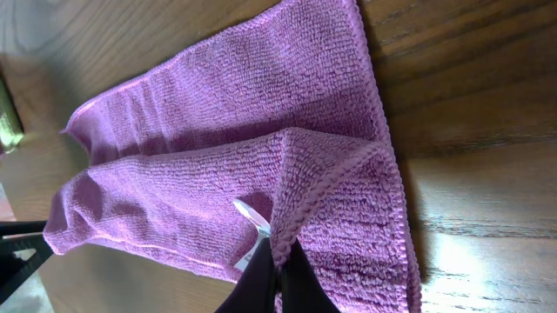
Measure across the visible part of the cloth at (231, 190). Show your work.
Actual size ≈ 13.3 cm
Endpoints: (231, 27), (231, 280)
Size in the image = 280 - 27 = 253 px
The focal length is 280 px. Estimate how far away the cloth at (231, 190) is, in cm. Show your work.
Distance from the camera = focal length · actual size / size in the image = 280 · 13.3 / 253 = 14.7 cm
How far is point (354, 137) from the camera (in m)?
0.104
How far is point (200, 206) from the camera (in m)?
0.158
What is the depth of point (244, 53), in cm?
12.7
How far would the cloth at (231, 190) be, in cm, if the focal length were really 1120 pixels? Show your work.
Distance from the camera = focal length · actual size / size in the image = 1120 · 13.3 / 253 = 58.9 cm
